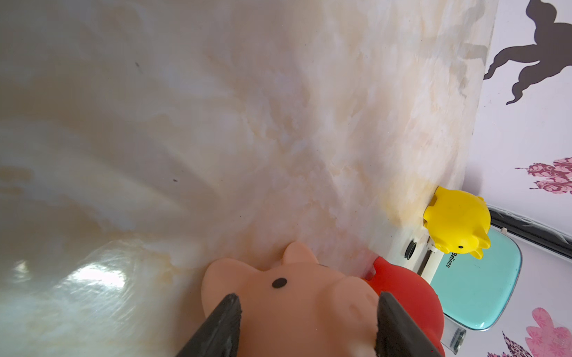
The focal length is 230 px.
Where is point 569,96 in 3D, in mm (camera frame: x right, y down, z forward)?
(538, -145, 396)

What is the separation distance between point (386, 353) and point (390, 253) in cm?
32.5

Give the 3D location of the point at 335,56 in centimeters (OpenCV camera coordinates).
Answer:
(3.0, -6.8, 13.6)

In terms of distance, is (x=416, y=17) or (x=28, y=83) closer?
(x=28, y=83)

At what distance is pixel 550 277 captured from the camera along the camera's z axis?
64.8 centimetres

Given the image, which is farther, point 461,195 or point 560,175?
point 560,175

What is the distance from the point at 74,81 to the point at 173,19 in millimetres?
34

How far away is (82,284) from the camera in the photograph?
0.091m

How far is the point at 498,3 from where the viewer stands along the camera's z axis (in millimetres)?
352

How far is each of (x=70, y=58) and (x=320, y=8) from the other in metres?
0.103

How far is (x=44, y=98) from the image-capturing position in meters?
0.069

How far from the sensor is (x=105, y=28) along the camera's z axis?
0.071m

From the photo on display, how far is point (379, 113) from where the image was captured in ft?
0.629

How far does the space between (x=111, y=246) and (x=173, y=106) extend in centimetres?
5.4

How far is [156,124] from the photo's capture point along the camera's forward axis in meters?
0.089

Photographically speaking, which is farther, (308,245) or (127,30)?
(308,245)

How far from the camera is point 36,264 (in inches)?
3.18
